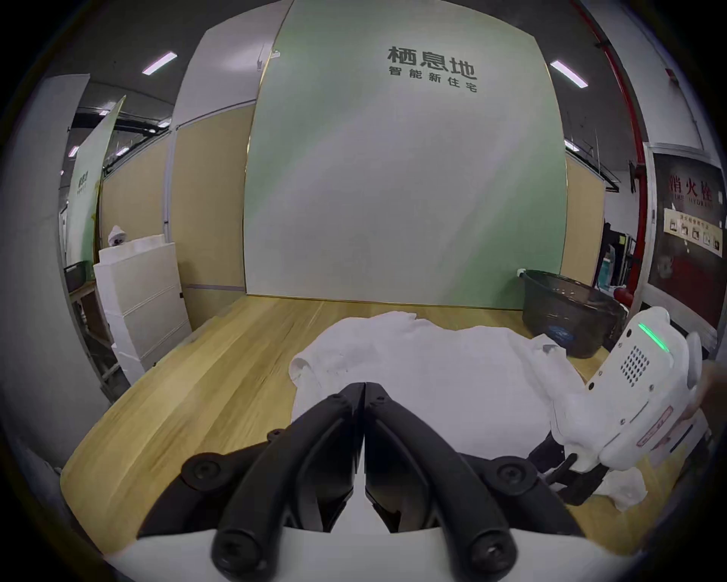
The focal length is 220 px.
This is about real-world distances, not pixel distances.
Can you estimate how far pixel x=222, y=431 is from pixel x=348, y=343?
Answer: 25.7 centimetres
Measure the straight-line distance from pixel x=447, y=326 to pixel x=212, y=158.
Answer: 91.2 centimetres
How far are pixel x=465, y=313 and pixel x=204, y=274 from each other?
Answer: 90.6 centimetres
